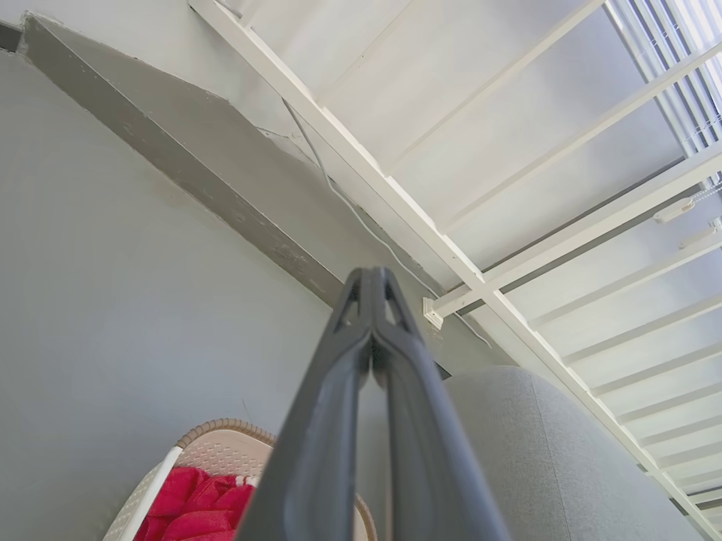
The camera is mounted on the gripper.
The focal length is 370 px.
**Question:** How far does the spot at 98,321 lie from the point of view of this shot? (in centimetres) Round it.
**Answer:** approximately 47 cm

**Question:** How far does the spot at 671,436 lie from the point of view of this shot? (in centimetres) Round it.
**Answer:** approximately 120 cm

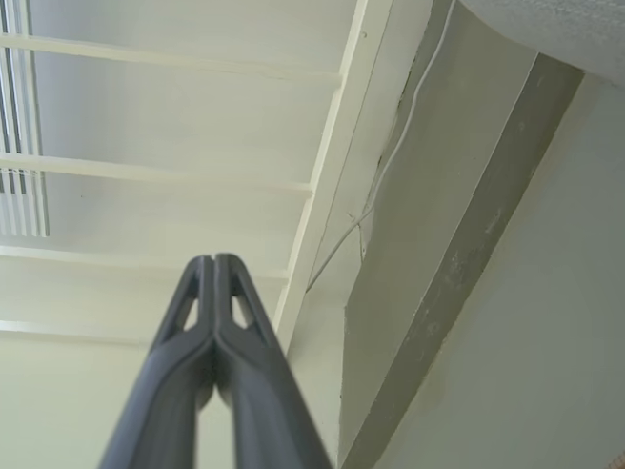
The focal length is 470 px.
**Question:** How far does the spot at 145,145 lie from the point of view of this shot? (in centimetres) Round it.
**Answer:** approximately 88 cm

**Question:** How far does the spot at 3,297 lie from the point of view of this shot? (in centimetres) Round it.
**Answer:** approximately 88 cm

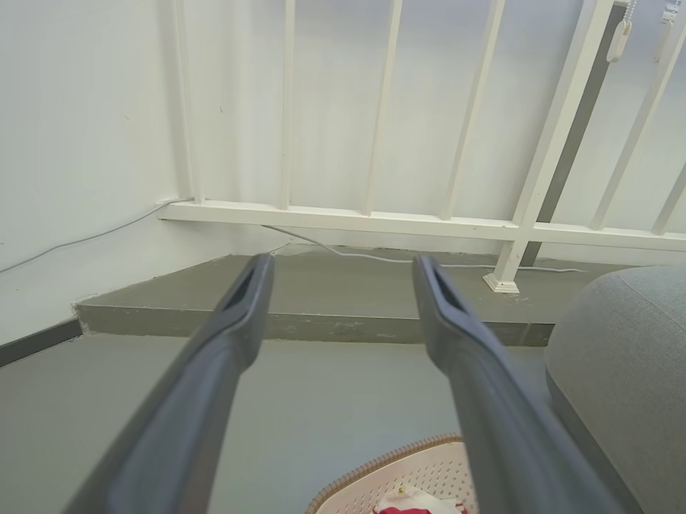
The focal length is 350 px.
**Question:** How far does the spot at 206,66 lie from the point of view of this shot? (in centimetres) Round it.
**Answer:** approximately 69 cm

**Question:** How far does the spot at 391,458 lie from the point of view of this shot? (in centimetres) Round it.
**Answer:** approximately 43 cm

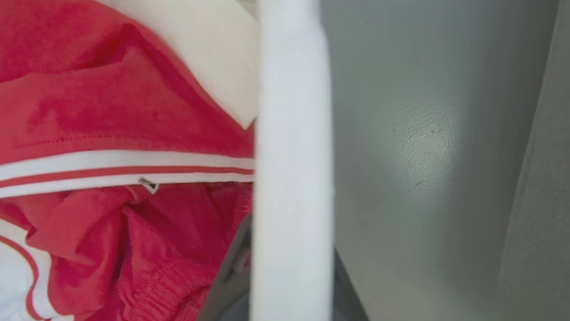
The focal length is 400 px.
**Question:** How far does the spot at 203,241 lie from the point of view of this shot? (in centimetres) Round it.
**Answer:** approximately 16 cm

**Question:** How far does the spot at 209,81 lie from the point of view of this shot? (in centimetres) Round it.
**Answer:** approximately 15 cm

